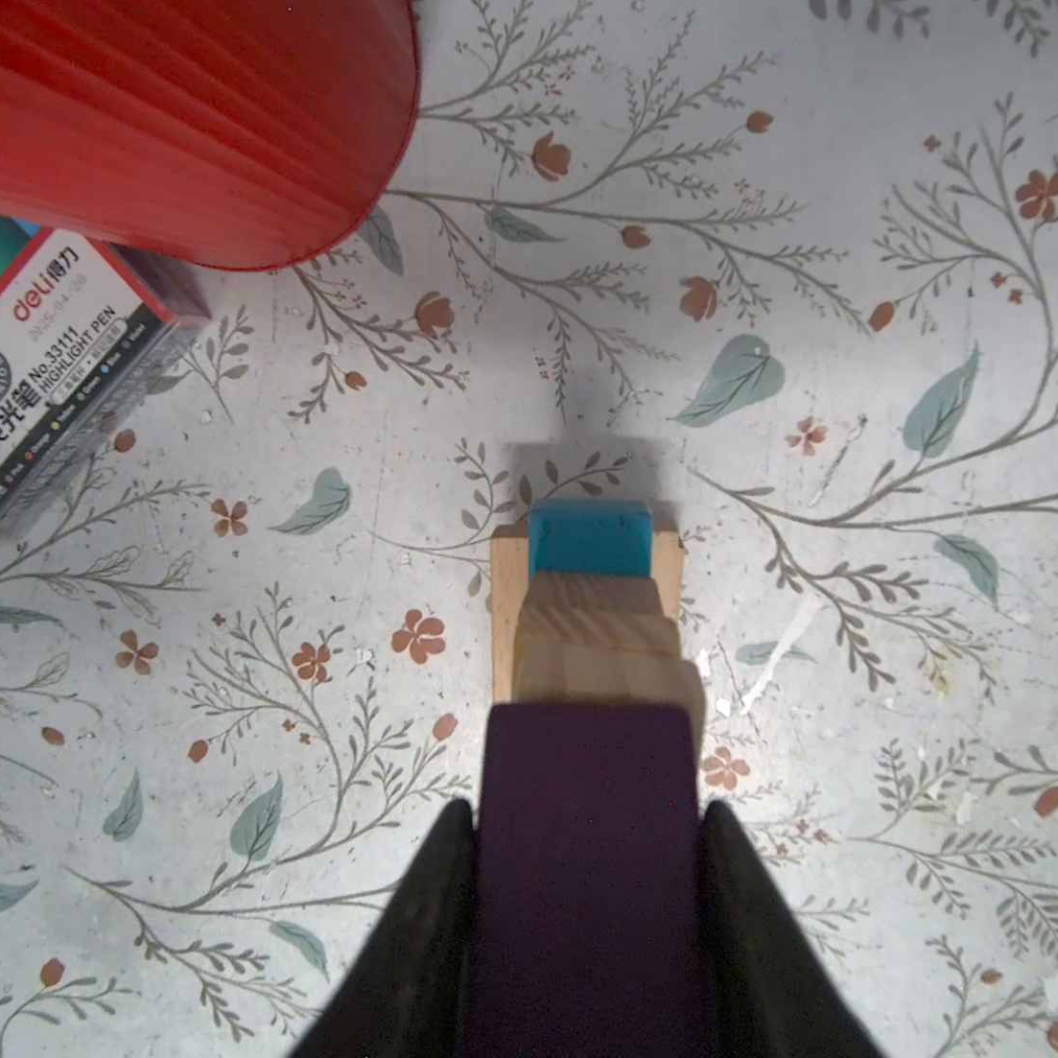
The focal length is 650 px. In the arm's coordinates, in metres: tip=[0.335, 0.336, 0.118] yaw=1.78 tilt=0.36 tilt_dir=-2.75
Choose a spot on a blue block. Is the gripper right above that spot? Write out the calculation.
Blue block: pixel (581, 536)
Spot straight below the gripper: (583, 837)
Offset right in the picture ≈ -0.004 m
Offset up in the picture ≈ 0.028 m
Picture right, in the arm's axes = (cos(yaw), sin(yaw)) = (cos(1.78), sin(1.78)) = (-0.208, 0.978)
Picture up, in the arm's axes = (-sin(yaw), cos(yaw)) = (-0.978, -0.208)
Move = offset right × picture right + offset up × picture up = -0.004 × (-0.208, 0.978) + 0.028 × (-0.978, -0.208) = (-0.027, -0.010) m
Target = tip + move = (0.335, 0.336) + (-0.027, -0.010) = (0.308, 0.326) m
Length of the move = √((-0.027)² + (-0.010)²) = 0.029 m
Lined up (within 0.02 m)? 0.029 ≥ 0.02, so no
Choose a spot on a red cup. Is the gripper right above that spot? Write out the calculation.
Red cup: pixel (140, 77)
Spot straight below the gripper: (583, 837)
Offset right in the picture ≈ -0.069 m
Offset up in the picture ≈ 0.106 m
Picture right, in the arm's axes = (cos(yaw), sin(yaw)) = (cos(1.78), sin(1.78)) = (-0.208, 0.978)
Picture up, in the arm's axes = (-sin(yaw), cos(yaw)) = (-0.978, -0.208)
Move = offset right × picture right + offset up × picture up = -0.069 × (-0.208, 0.978) + 0.106 × (-0.978, -0.208) = (-0.089, -0.090) m
Target = tip + move = (0.335, 0.336) + (-0.089, -0.090) = (0.246, 0.246) m
Length of the move = √((-0.089)² + (-0.090)²) = 0.127 m
Lined up (within 0.02 m)? 0.127 ≥ 0.02, so no
